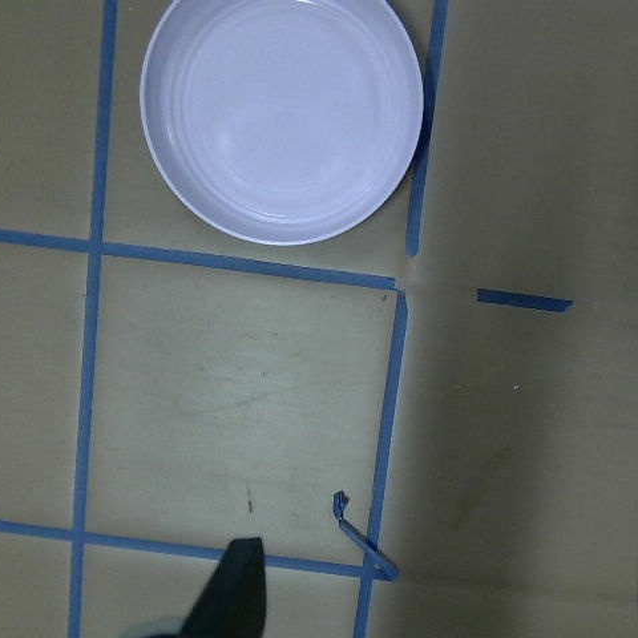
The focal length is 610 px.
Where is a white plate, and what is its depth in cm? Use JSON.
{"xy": [282, 117], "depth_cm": 45.3}
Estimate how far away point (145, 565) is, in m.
0.509
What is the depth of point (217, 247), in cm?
47.1
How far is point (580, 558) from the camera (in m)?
0.505
